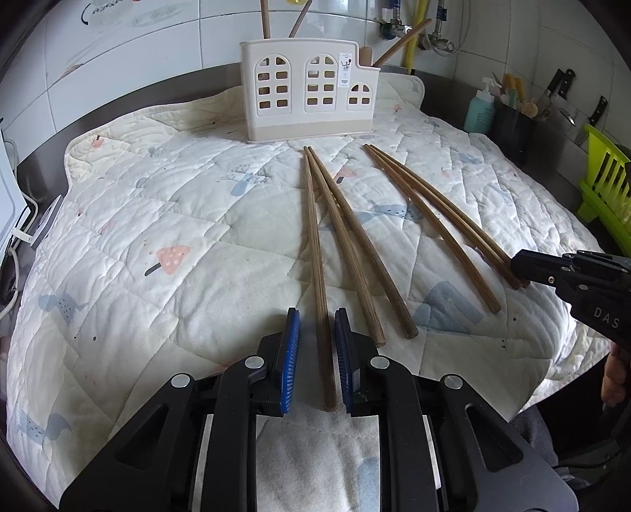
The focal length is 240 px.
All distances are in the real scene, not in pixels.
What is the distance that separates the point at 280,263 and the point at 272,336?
62 millimetres

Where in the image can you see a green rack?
(603, 185)

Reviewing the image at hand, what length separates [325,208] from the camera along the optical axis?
19.3 centimetres

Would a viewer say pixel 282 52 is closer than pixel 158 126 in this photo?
Yes

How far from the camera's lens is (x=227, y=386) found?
0.063 meters

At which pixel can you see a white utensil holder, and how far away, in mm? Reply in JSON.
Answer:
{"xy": [307, 99], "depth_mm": 269}

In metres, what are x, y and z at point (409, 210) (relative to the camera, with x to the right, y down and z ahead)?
(0.079, -0.038, 0.197)

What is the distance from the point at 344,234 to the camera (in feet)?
0.551

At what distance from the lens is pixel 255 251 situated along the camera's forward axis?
159 mm

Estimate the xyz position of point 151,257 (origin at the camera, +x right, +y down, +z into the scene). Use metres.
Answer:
(-0.124, 0.002, 0.150)

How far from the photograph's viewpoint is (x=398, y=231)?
7.00 inches

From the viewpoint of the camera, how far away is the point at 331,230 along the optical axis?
0.575ft

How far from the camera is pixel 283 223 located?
0.587ft

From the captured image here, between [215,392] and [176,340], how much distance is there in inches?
2.51

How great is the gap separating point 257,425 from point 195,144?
1.174 ft

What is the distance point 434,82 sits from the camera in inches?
18.10

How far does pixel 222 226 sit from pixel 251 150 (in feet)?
0.486

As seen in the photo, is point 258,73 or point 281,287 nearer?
point 281,287

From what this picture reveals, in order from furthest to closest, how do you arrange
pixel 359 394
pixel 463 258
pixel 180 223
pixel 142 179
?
pixel 142 179 > pixel 180 223 > pixel 463 258 > pixel 359 394

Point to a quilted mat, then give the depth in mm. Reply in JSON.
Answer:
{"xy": [158, 216], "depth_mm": 183}

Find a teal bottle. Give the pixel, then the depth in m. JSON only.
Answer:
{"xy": [479, 112], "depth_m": 0.403}
